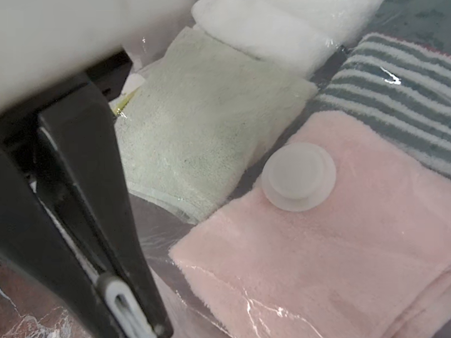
Which would hide a smaller part of the camera image when carried close to the lens, the pink folded towel at pixel (332, 289) or the white round valve?
=> the white round valve
Held at the same distance in front of a wrist camera, which would block more of the view, the pink folded towel at pixel (332, 289) or the white round valve?
=> the pink folded towel
